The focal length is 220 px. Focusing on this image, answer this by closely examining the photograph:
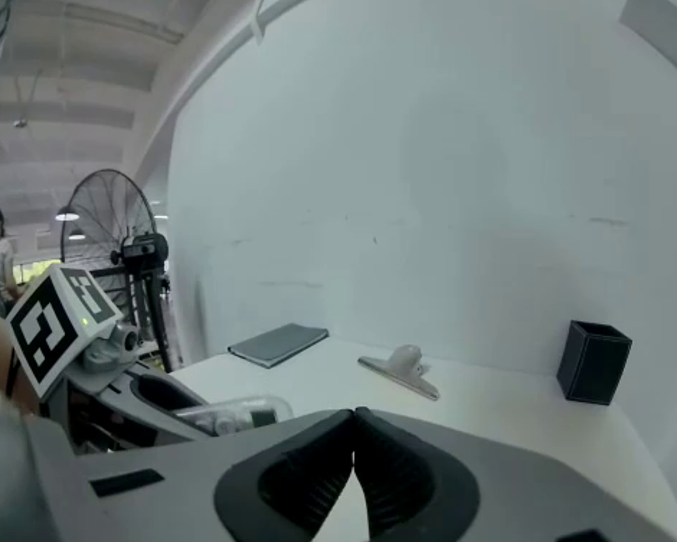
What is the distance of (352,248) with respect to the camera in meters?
0.555

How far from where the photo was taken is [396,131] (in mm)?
475

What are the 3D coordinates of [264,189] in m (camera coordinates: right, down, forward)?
(-0.263, -0.292, 0.747)

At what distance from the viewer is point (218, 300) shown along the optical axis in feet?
3.250

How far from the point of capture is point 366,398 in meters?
0.319

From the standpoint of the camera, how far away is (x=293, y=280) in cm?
68.2

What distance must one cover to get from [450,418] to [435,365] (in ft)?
0.543

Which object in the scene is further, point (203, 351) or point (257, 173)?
point (203, 351)

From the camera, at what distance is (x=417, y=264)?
1.518ft

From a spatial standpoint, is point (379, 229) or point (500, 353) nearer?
point (500, 353)

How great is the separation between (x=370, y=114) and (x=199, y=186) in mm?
1010

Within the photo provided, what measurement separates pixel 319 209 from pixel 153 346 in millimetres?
3193

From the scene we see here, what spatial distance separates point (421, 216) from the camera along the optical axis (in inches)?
17.86

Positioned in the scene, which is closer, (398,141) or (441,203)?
(441,203)

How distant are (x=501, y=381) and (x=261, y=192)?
34.72 inches

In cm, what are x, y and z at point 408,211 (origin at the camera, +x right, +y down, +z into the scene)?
(15.4, -13.6, 46.9)

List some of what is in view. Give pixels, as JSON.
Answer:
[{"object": "standing fan", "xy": [110, 216]}]

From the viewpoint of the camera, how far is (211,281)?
1020 millimetres
